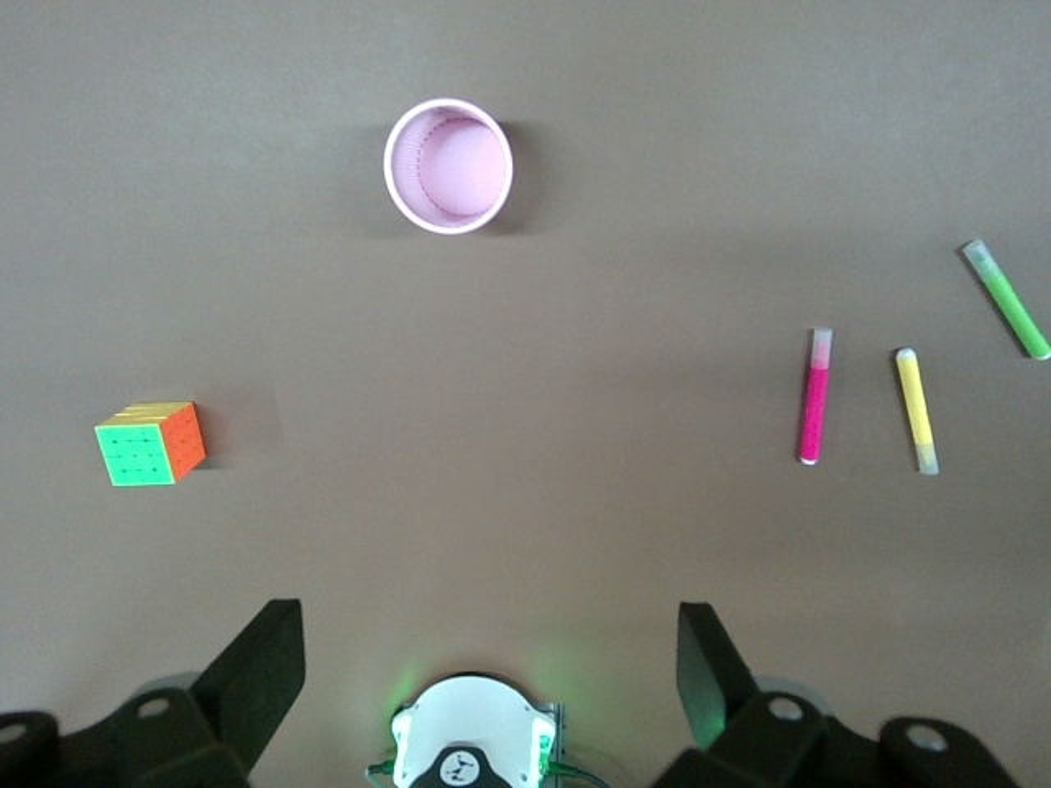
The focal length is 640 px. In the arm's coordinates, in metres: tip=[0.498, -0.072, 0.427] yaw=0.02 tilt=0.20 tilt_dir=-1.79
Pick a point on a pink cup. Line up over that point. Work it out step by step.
Pink cup: at (447, 156)
Where the gripper would land: (541, 335)
Gap right in the image ≈ -0.074 m
Gap up in the image ≈ 0.153 m
Image right, in the arm's axes = (cos(yaw), sin(yaw)) = (cos(0.02), sin(0.02)) = (1.000, 0.020)
Image up, in the arm's axes = (-sin(yaw), cos(yaw)) = (-0.020, 1.000)
Move = gap right × image right + gap up × image up = -0.074 × (1.000, 0.020) + 0.153 × (-0.020, 1.000) = (-0.077, 0.152) m
New position = tip + move = (0.498, -0.072) + (-0.077, 0.152) = (0.421, 0.080) m
Distance to move = √((-0.077)² + 0.152²) = 0.170 m
Lined up before the move (within 0.02 m)? 0.170 ≥ 0.02, so no
